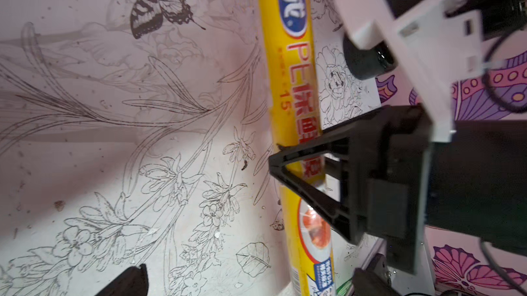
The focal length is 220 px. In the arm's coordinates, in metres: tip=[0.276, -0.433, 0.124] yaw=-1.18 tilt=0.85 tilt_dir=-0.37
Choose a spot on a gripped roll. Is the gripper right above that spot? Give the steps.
Gripped roll: pixel (297, 100)
Going straight down, the gripper lands at: (171, 235)
Error right in the image ~ 0.055 m
Error up in the image ~ 0.092 m
Image right, in the arm's axes = (cos(yaw), sin(yaw)) = (cos(-1.18), sin(-1.18)) = (0.381, -0.925)
Image up, in the arm's axes = (-sin(yaw), cos(yaw)) = (0.925, 0.381)
Move = error right * image right + error up * image up = 0.055 * (0.381, -0.925) + 0.092 * (0.925, 0.381) = (0.106, -0.016) m
Target = tip + move = (0.276, -0.433) + (0.106, -0.016) = (0.382, -0.449) m
Length of the move = sqrt(0.106**2 + (-0.016)**2) = 0.107 m
Lined up (within 0.02 m)? 0.107 >= 0.02, so no
